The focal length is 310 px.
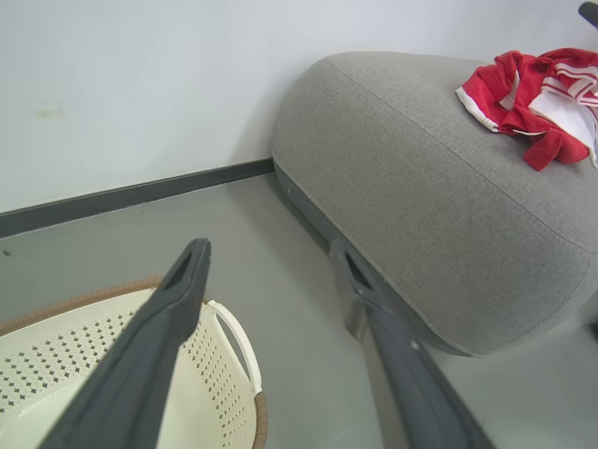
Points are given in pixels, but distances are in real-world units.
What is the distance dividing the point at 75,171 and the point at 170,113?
0.587 feet

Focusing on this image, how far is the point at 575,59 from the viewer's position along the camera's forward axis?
1.406 ft

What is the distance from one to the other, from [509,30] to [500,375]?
1.096 meters

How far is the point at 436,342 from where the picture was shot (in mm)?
484

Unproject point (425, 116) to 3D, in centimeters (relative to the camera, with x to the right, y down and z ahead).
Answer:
(18.0, -15.4, 45.1)

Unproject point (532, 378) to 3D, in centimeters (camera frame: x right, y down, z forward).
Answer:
(47.4, 31.3, 61.7)

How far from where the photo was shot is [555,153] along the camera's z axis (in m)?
0.410

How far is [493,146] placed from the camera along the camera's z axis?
42.9 cm

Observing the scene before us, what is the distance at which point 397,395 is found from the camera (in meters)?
0.065

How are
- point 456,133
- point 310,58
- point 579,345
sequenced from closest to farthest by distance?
point 456,133 → point 310,58 → point 579,345

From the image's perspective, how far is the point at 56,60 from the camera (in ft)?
1.101

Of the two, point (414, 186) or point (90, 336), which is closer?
point (90, 336)

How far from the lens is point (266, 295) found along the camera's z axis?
0.537 metres

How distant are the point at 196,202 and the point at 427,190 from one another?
0.435 metres

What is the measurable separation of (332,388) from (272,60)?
22.56 inches

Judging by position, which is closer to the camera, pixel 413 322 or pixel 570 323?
pixel 413 322

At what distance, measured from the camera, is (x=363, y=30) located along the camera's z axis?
0.638 m

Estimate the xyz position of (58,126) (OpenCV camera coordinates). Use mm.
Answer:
(-335, -139, 384)

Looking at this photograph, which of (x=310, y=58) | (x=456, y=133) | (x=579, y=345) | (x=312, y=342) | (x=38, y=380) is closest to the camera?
(x=38, y=380)

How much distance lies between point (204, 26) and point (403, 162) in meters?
0.349

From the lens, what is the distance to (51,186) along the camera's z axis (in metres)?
0.433

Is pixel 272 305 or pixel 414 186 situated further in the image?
pixel 272 305

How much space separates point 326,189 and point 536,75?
0.336 meters
